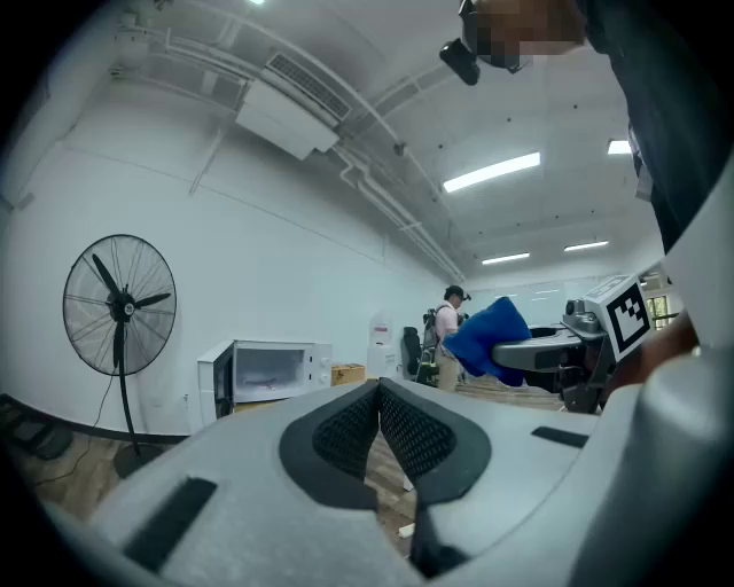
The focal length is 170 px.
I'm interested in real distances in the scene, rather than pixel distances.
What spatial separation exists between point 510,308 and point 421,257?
379.3cm

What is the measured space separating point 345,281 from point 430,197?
2.519 m

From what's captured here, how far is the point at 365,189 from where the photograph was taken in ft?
6.292

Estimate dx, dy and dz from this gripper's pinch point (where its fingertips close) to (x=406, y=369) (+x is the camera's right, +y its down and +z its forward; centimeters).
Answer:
(58.1, 123.7, 265.2)

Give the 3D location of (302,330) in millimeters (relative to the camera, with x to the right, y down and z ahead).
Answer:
(-688, 369, 1627)

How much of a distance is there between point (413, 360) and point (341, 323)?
58.52 inches

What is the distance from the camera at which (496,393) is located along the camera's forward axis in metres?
2.188

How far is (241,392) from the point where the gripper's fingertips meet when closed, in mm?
718

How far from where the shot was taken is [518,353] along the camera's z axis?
14.6 cm

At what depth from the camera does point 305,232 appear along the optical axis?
1.762 meters

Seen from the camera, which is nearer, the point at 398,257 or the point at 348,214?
the point at 348,214

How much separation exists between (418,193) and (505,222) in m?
2.310

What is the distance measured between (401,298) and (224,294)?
8.254 ft

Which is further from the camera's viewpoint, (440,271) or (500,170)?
(440,271)

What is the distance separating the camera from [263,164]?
4.605ft

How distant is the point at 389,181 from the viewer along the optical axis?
2.292 m

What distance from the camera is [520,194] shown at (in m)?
2.429

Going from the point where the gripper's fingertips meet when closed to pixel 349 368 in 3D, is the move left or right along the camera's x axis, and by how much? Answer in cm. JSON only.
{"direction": "left", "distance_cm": 13.7}

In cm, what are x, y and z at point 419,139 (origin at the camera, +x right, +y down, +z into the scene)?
(64.5, -210.7, 185.4)

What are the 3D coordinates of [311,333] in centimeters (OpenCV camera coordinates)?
(-61.8, 40.5, 169.9)

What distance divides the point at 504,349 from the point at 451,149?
9.573 ft

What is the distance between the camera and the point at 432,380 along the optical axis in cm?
267.6

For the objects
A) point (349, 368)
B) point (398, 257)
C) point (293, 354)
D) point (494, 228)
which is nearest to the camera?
point (293, 354)

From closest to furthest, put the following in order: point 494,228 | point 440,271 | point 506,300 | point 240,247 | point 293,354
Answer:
point 506,300 < point 293,354 < point 240,247 < point 494,228 < point 440,271

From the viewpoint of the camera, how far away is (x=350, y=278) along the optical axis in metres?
2.171

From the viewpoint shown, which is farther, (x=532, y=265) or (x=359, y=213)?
(x=532, y=265)

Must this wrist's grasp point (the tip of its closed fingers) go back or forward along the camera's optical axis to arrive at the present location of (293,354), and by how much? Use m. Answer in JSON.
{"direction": "forward", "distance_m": 0.664}
